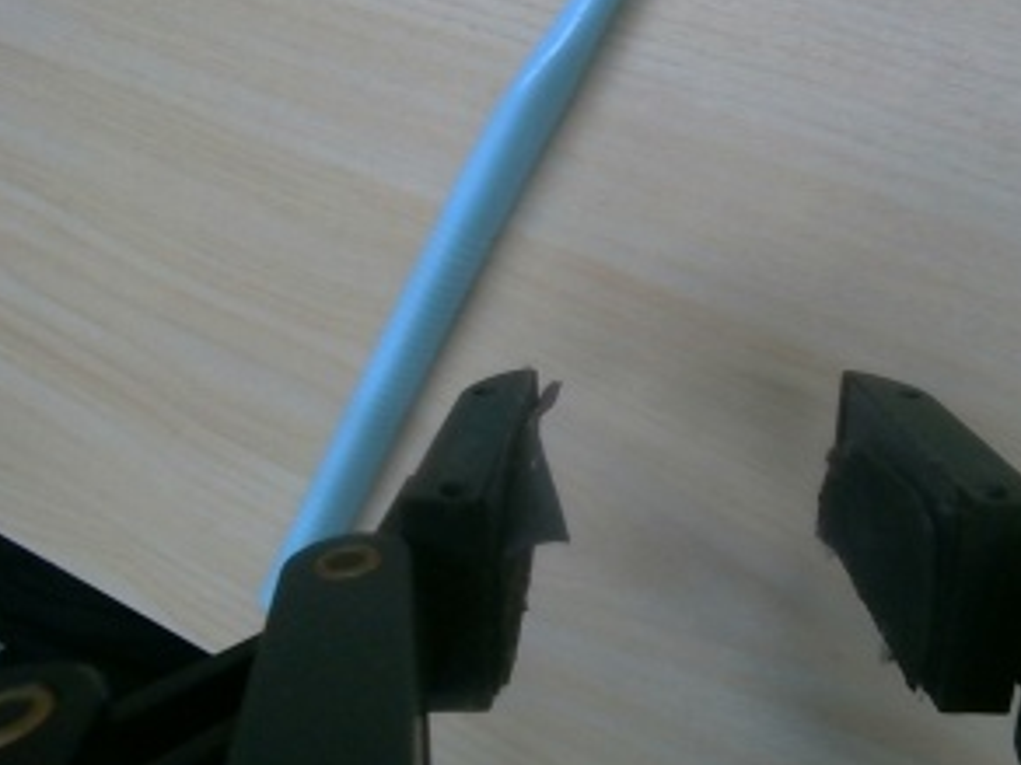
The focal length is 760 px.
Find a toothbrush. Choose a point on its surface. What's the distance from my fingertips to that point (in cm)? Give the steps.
Where the fingertips would meet: pixel (677, 421), depth ~ 11.2 cm
Toothbrush: pixel (456, 256), depth ~ 13.8 cm
Forward = object depth - fingertip depth = 13.8 - 11.2 = 2.6 cm
Right of the fingertips ~ -3.8 cm
Down from the fingertips ~ -2.8 cm
Total distance = sqrt(forward**2 + right**2 + down**2) = sqrt(2.6**2 + (-3.8)**2 + (-2.8)**2) = 5.4 cm
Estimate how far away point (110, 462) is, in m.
0.172
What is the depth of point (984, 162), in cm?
11.6
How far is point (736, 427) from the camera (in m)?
0.132
